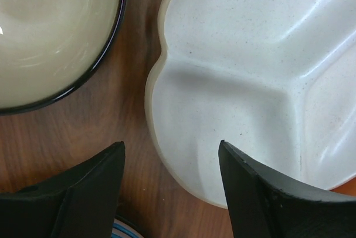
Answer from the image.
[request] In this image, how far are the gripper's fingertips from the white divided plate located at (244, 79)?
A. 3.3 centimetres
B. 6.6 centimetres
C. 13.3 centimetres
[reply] B. 6.6 centimetres
